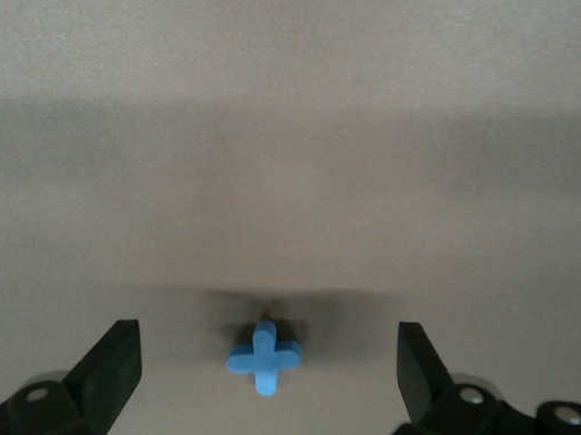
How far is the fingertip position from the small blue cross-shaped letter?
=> About 13 mm
